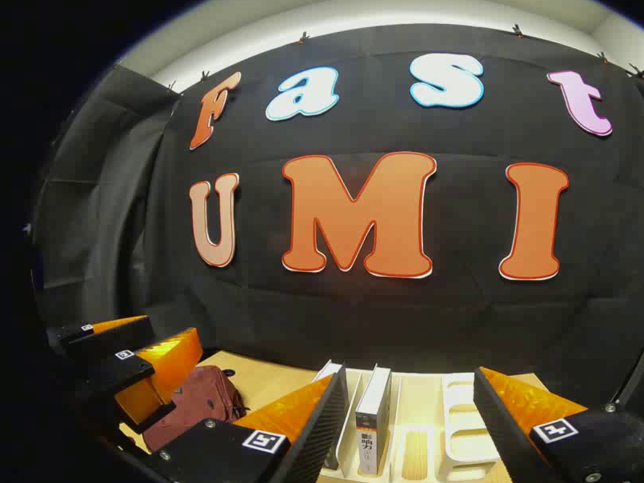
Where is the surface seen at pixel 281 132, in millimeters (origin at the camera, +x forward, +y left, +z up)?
(620, 125, 320)

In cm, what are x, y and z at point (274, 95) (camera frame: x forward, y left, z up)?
(63.0, 17.1, 47.1)

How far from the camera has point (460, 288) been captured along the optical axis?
0.489m

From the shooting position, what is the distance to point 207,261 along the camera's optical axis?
2.637 ft

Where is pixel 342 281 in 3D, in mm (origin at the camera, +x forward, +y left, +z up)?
(591, -47, -103)

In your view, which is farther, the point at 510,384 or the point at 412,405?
the point at 412,405

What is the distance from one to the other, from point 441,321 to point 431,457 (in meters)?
0.365

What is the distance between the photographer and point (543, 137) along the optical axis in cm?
38.0

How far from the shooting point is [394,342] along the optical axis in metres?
0.585

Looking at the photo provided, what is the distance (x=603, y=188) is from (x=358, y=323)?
74.3 centimetres

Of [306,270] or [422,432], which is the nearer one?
[422,432]

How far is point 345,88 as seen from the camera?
1.810 feet

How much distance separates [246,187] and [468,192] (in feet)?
1.769

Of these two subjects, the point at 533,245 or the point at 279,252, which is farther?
the point at 279,252

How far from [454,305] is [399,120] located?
0.496m

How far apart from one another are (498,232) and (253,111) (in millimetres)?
742

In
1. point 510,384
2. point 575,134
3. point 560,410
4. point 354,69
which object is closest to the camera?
point 560,410

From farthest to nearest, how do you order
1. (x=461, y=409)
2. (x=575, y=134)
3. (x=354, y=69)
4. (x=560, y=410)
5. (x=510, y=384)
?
(x=354, y=69), (x=575, y=134), (x=461, y=409), (x=510, y=384), (x=560, y=410)

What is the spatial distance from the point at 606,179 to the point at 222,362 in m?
1.322

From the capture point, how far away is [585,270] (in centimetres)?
35.9

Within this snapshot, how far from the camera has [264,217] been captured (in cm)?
64.9

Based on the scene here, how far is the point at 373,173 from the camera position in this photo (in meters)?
0.527

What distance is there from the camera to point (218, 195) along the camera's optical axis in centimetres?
72.3
